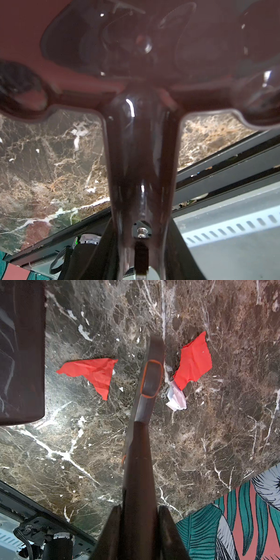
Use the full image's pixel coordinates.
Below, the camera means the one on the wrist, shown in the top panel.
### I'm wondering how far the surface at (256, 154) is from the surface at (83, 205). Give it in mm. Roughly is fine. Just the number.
194

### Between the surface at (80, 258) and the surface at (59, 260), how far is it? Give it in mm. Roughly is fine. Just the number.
112

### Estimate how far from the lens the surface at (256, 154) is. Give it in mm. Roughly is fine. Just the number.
127

